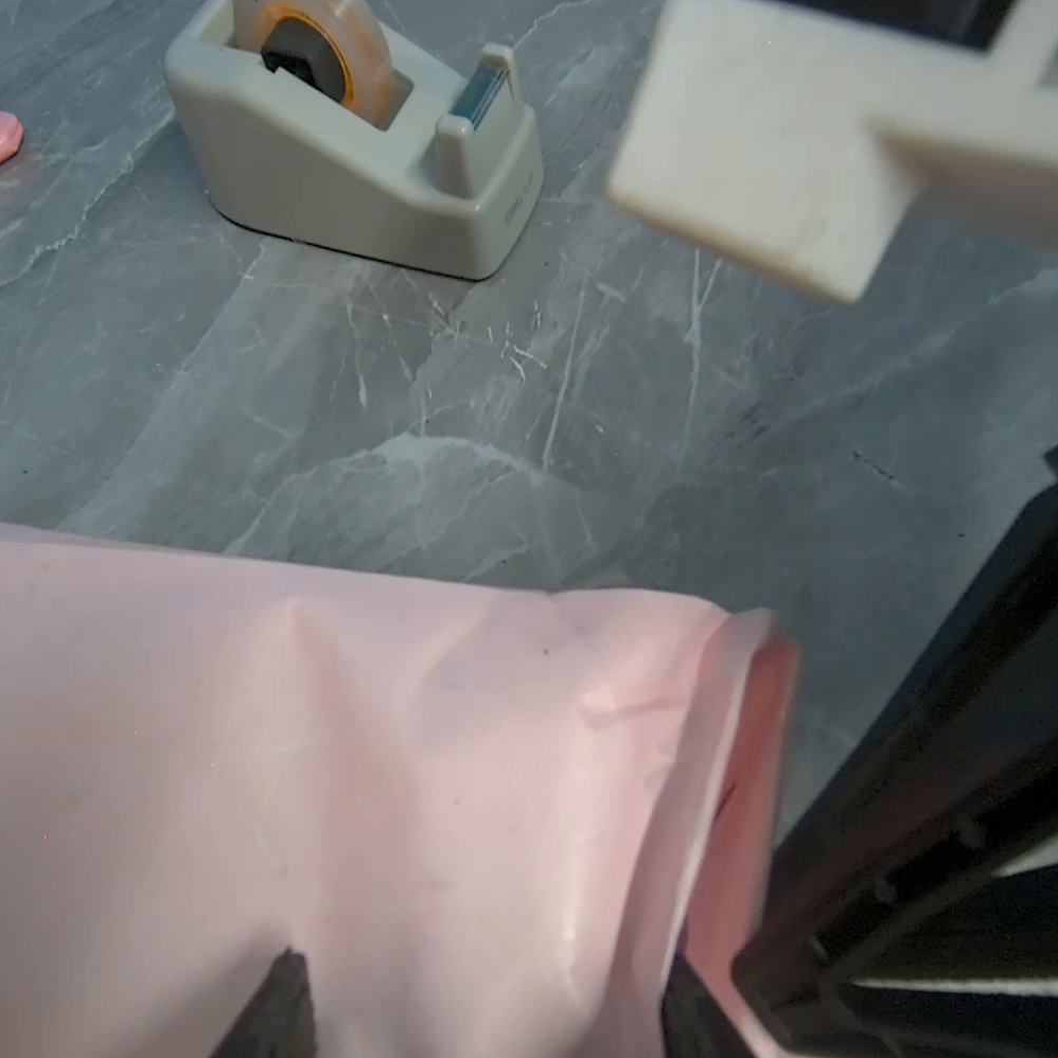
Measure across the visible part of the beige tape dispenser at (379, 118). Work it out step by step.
Actual span ≈ 12.0 cm
Edges: (164, 66), (539, 157)
Span in the image = √((539 − 164)² + (157 − 66)²) = 386 px
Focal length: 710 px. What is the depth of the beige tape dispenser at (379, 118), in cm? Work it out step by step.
Distance from the camera = focal length × actual span / span in the image = 710 × 12.0 / 386 = 22.1 cm
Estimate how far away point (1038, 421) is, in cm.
19.8
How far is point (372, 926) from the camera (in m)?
0.098
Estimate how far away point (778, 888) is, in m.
0.115
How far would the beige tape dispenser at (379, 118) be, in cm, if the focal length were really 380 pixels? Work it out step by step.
Distance from the camera = focal length × actual span / span in the image = 380 × 12.0 / 386 = 11.8 cm
